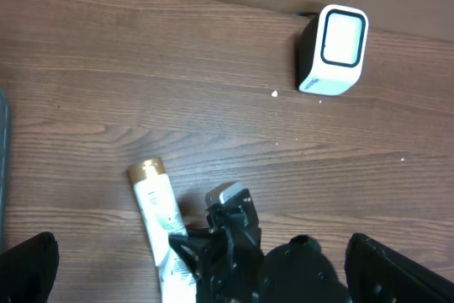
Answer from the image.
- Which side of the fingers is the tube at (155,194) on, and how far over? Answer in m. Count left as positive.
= +0.056
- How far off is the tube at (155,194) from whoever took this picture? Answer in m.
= 0.358
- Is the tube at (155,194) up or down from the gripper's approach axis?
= down
